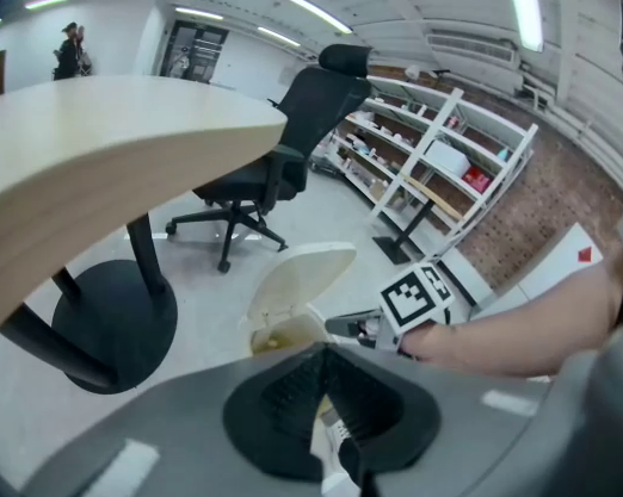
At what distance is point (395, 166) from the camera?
212.4 cm

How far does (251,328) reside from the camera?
32.6 centimetres

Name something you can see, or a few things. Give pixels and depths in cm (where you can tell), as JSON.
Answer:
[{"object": "black office chair", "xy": [283, 161], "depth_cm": 53.9}, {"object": "bin", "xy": [276, 335]}]

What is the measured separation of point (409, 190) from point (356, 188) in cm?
112.4

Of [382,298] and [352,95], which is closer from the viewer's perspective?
[382,298]

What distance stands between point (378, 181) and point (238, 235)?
6.424 feet

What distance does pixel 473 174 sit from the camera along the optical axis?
143.7cm

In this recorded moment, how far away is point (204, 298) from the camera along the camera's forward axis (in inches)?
26.01

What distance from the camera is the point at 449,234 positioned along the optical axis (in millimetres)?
1521

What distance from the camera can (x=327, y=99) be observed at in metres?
0.638

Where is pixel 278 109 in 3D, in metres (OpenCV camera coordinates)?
(-0.172, -0.720, 0.794)

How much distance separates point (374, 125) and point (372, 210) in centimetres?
133.3

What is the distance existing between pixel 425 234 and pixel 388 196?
0.763 metres

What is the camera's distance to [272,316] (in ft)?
1.204

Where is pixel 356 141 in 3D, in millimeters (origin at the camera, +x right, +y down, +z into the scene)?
(728, -1793, 2701)

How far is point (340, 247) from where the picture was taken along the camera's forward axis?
0.239 meters

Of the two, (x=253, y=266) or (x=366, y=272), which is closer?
(x=253, y=266)

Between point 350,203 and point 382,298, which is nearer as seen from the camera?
point 382,298
